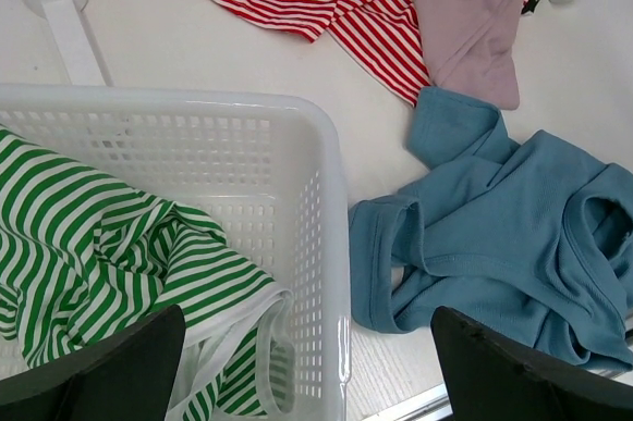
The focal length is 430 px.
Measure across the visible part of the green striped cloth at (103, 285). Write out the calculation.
True size ≈ 15.8 cm
Edges: (27, 365), (182, 204)
Size in pixels = √((182 − 27)² + (365 − 204)²) = 223 px
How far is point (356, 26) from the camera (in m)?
0.441
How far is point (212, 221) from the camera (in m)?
0.366
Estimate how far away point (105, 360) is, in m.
0.094
